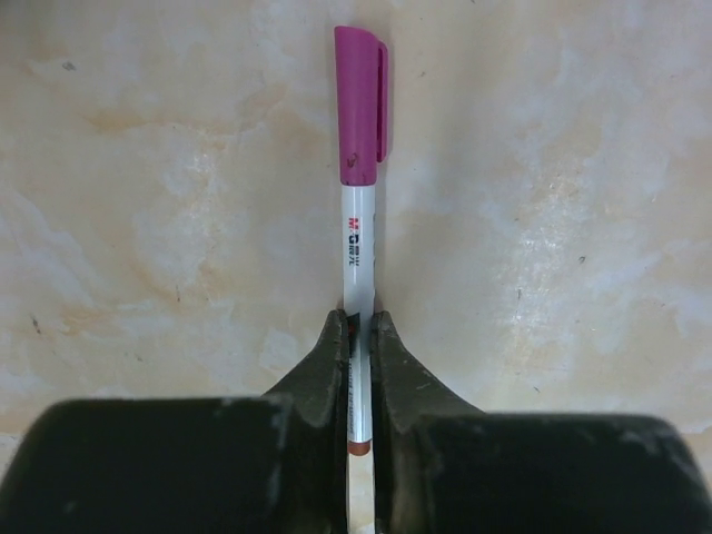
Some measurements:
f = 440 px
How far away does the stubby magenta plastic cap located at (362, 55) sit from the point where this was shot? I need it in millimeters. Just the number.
111

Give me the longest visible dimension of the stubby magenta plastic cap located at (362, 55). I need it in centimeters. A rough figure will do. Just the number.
4

